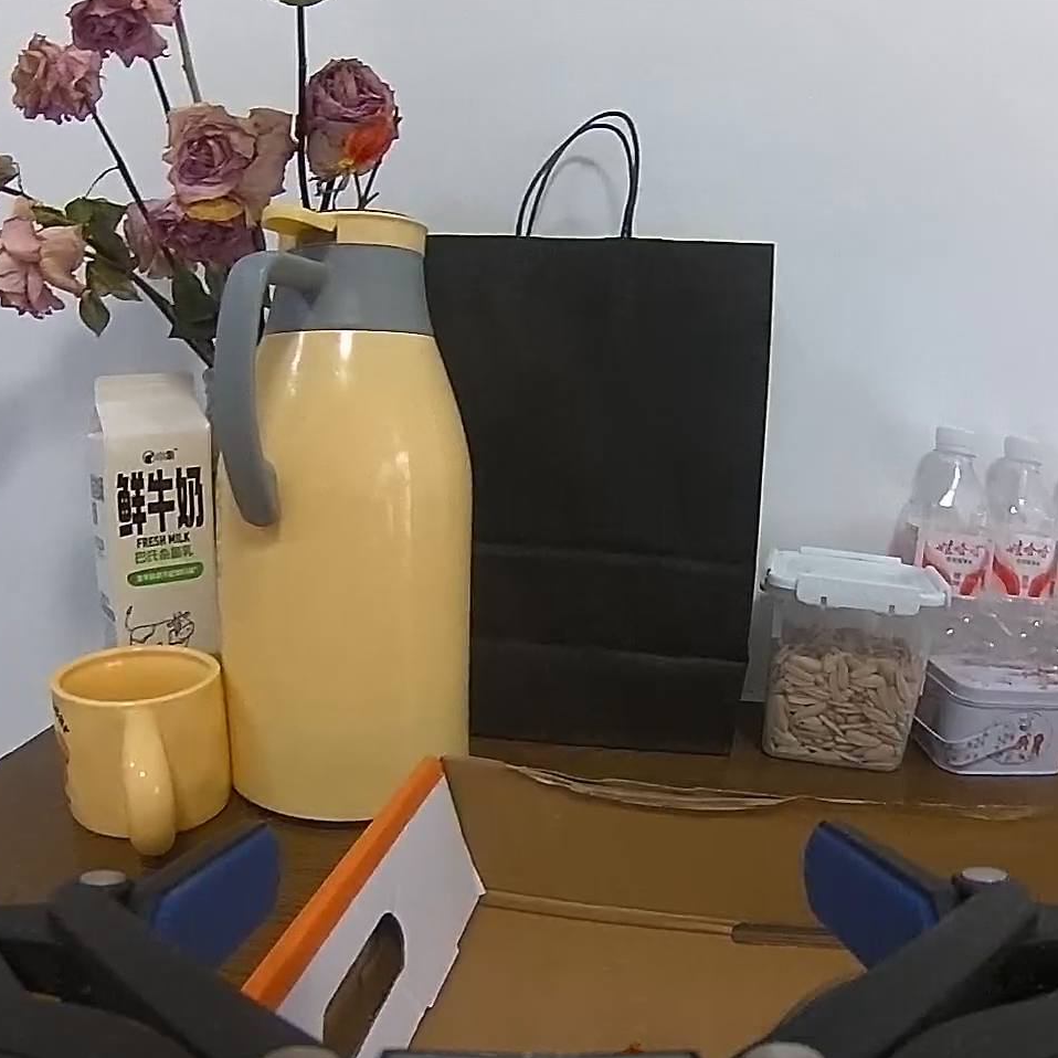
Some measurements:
The milk carton at [148, 442]: which way does the yellow jug have to move to get there, right or left?
1) right
2) left
2
To get to the yellow mug in this view, which way must the yellow jug slide, left or right?
1) left
2) right
1
How should the yellow mug at [136, 716] be displaced, using the camera's left/right, up/down and forward/back directions, so that it sits where the black paper bag at [607, 372] is?
1) 23.3 cm left / 20.0 cm up / 14.2 cm forward
2) 23.3 cm left / 20.0 cm down / 14.2 cm forward
3) 23.3 cm right / 20.0 cm up / 14.2 cm forward
4) 23.3 cm right / 20.0 cm down / 14.2 cm forward
3
Does the yellow jug come in narrower than 5 cm?
1) Yes
2) No
2
